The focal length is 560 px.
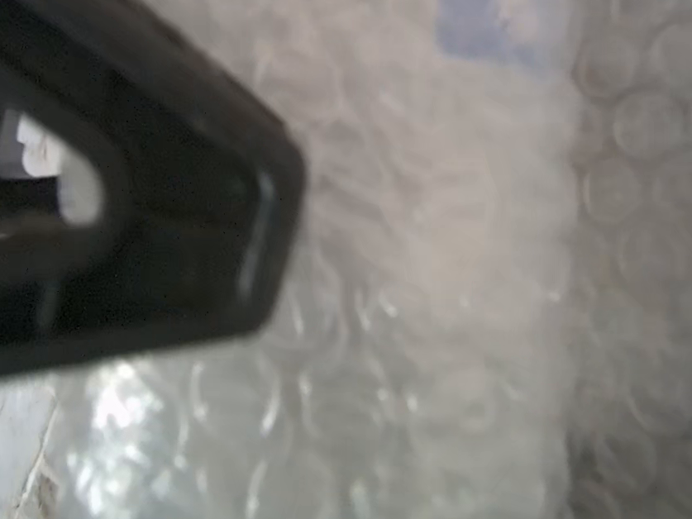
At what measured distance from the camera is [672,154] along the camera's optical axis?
0.292 feet

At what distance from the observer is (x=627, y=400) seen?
97mm

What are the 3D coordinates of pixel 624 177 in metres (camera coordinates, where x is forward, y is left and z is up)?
(0.093, -0.045, 0.013)

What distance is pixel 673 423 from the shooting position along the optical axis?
0.094 m

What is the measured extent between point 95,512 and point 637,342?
81mm

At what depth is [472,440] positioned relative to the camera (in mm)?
67

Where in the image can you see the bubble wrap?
(348, 360)

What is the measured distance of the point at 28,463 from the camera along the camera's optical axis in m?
0.216

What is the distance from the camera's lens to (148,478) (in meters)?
0.064

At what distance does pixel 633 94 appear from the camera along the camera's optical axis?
3.57 inches

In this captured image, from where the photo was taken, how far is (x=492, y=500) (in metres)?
0.068

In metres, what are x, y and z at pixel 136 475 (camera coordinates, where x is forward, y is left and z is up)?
(0.064, 0.023, -0.021)
